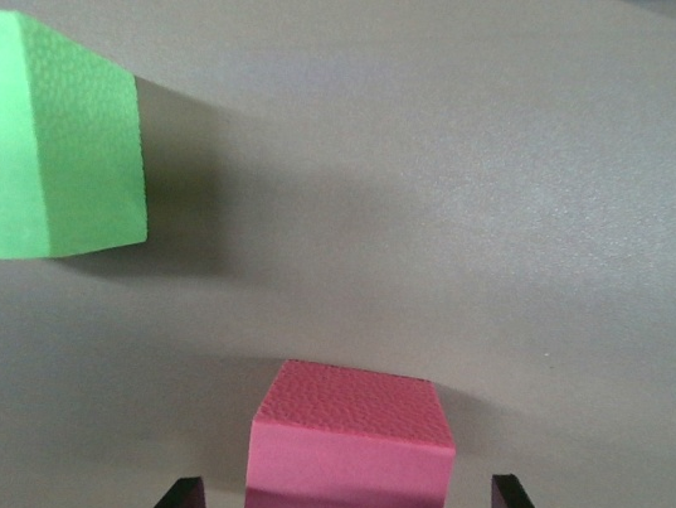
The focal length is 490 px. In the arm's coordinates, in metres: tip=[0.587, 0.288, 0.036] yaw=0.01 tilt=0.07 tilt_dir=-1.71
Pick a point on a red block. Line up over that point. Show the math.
Red block: pixel (348, 497)
Where the gripper would land: (349, 482)
Offset right in the picture ≈ 0.001 m
Offset up in the picture ≈ 0.006 m, ignoring height (the point only appears below the landing spot because of the viewpoint)
Picture right, in the arm's axes = (cos(yaw), sin(yaw)) = (cos(0.01), sin(0.01)) = (1.000, 0.010)
Picture up, in the arm's axes = (-sin(yaw), cos(yaw)) = (-0.010, 1.000)
Move = offset right × picture right + offset up × picture up = 0.001 × (1.000, 0.010) + 0.006 × (-0.010, 1.000) = (0.001, 0.006) m
Goal = tip + move = (0.587, 0.288) + (0.001, 0.006) = (0.588, 0.294) m
Distance to move = √(0.001² + 0.006²) = 0.006 m
Lined up before the move (within 0.02 m)? 0.006 < 0.02, so yes
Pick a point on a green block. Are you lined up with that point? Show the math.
Green block: pixel (58, 140)
Where the gripper would land: (349, 482)
Offset right in the picture ≈ -0.075 m
Offset up in the picture ≈ 0.110 m
Picture right, in the arm's axes = (cos(yaw), sin(yaw)) = (cos(0.01), sin(0.01)) = (1.000, 0.010)
Picture up, in the arm's axes = (-sin(yaw), cos(yaw)) = (-0.010, 1.000)
Move = offset right × picture right + offset up × picture up = -0.075 × (1.000, 0.010) + 0.110 × (-0.010, 1.000) = (-0.076, 0.109) m
Goal = tip + move = (0.587, 0.288) + (-0.076, 0.109) = (0.511, 0.397) m
Distance to move = √((-0.076)² + 0.109²) = 0.133 m
Lined up (within 0.02 m)? 0.133 ≥ 0.02, so no
